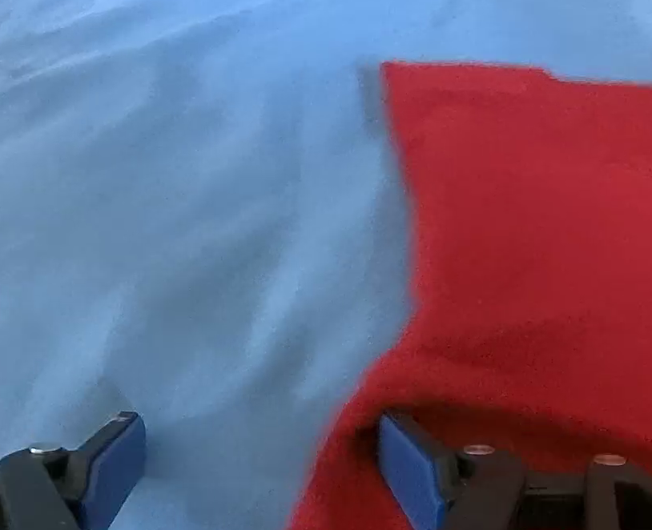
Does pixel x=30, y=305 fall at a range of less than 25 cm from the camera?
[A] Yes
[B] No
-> A
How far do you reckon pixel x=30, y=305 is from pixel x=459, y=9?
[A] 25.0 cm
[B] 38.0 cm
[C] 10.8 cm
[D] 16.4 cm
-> A
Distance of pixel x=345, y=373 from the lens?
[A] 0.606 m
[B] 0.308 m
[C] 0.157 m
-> C
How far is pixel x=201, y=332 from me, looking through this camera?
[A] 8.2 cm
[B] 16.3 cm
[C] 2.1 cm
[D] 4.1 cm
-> B
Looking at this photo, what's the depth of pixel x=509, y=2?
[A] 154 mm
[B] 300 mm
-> B
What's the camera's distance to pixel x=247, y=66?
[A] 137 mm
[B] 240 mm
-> B
